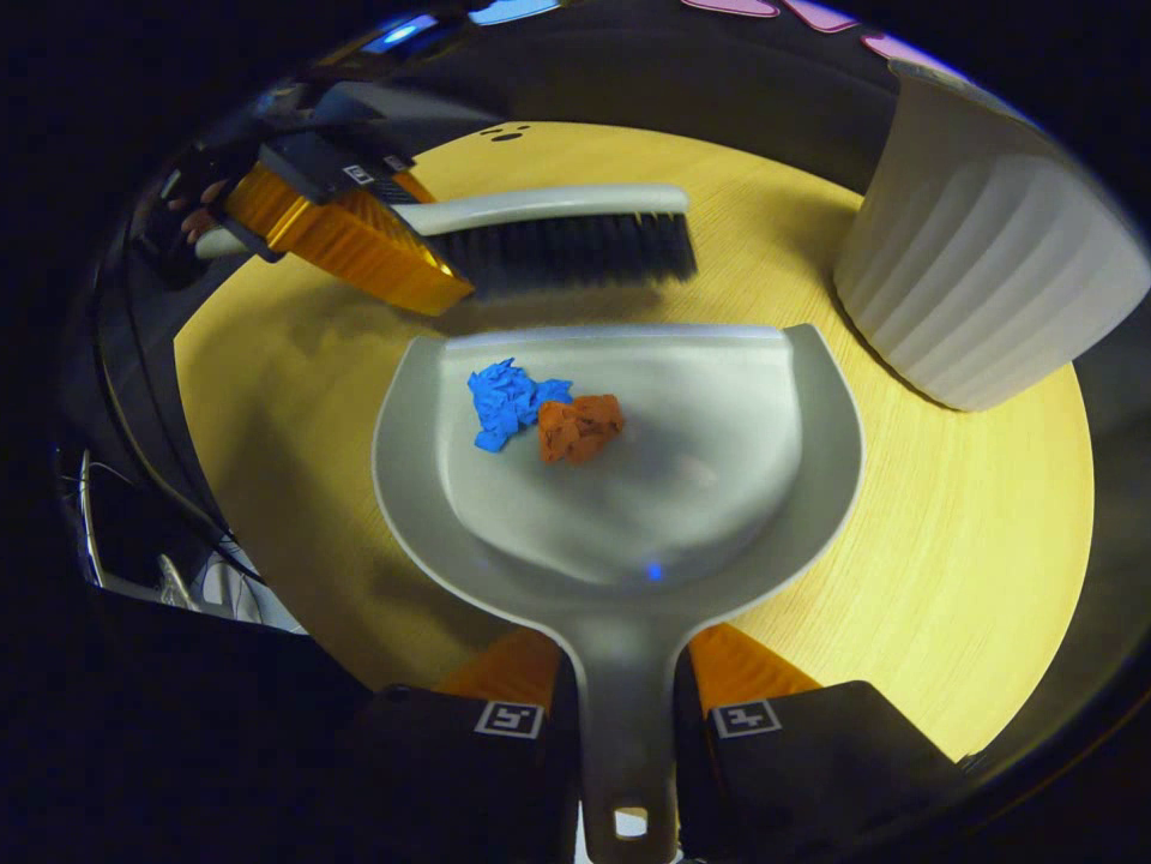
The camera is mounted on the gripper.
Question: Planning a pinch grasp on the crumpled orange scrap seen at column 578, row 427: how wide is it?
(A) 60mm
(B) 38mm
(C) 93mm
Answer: B

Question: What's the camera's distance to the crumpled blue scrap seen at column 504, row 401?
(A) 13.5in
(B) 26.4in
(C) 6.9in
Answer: C

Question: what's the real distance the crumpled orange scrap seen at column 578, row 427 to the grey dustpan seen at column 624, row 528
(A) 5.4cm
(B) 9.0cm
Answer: A

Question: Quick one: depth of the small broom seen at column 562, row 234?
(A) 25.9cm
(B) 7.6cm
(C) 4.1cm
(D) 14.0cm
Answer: D

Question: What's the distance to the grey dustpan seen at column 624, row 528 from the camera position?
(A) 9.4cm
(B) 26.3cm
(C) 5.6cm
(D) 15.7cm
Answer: D

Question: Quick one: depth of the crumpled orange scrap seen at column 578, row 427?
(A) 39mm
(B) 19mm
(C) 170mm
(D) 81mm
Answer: C

